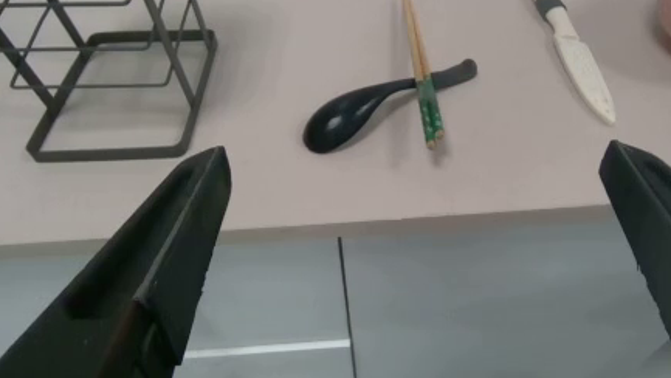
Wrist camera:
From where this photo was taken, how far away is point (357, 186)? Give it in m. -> 0.351 m
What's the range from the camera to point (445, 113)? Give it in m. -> 0.394 m
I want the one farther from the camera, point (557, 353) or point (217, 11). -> point (557, 353)
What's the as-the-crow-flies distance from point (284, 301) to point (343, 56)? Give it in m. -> 0.226 m
